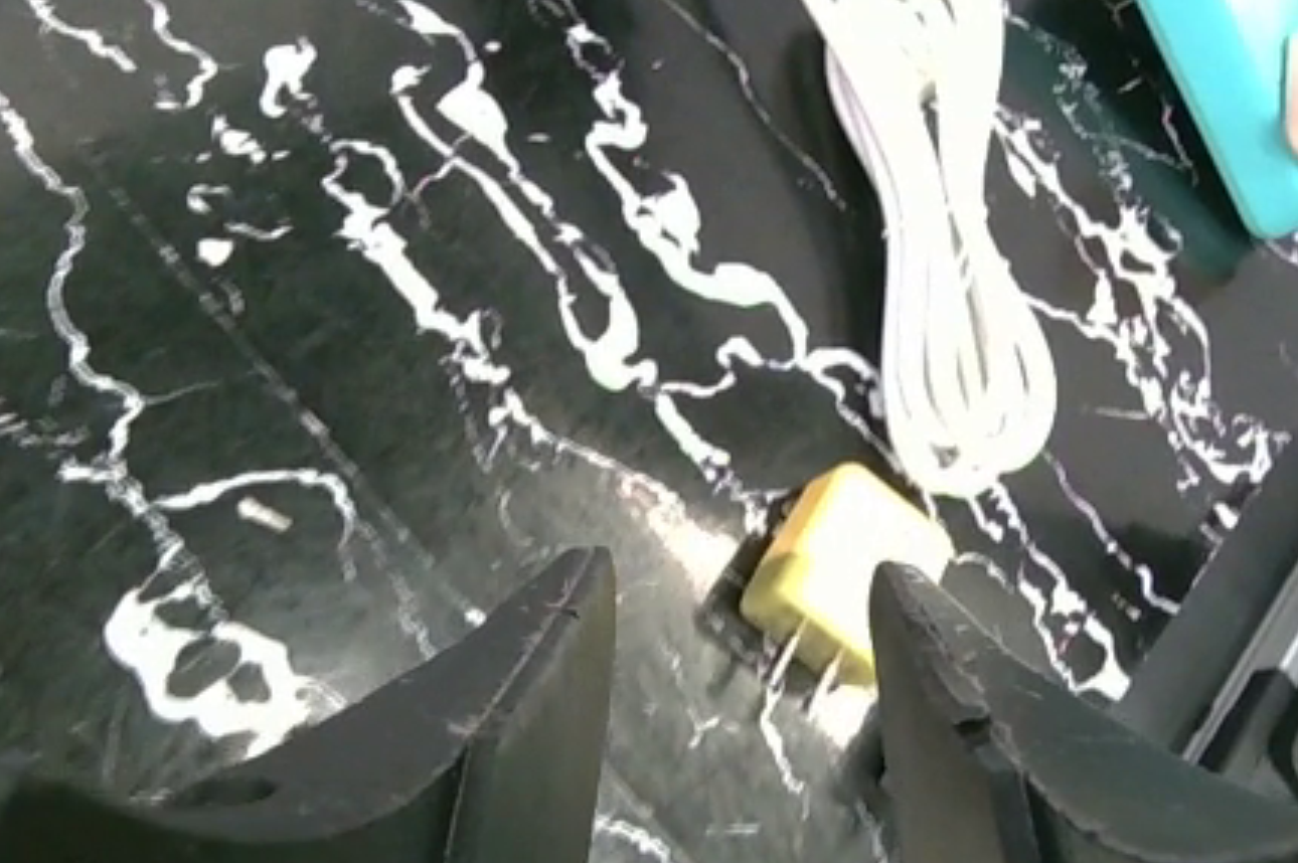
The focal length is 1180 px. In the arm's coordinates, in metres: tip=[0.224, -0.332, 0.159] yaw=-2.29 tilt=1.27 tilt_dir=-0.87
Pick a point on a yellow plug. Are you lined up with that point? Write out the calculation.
Yellow plug: pixel (852, 523)
Spot straight below the gripper: (459, 729)
Gap right in the picture ≈ 0.089 m
Gap up in the picture ≈ 0.056 m
Picture right, in the arm's axes = (cos(yaw), sin(yaw)) = (cos(-2.29), sin(-2.29)) = (-0.659, -0.752)
Picture up, in the arm's axes = (-sin(yaw), cos(yaw)) = (0.752, -0.659)
Move = gap right * picture right + gap up * picture up = 0.089 * (-0.659, -0.752) + 0.056 * (0.752, -0.659) = (-0.017, -0.104) m
New position = tip + move = (0.224, -0.332) + (-0.017, -0.104) = (0.207, -0.436) m
Length of the move = sqrt((-0.017)^2 + (-0.104)^2) = 0.105 m
Lined up (within 0.02 m)? 0.105 >= 0.02, so no
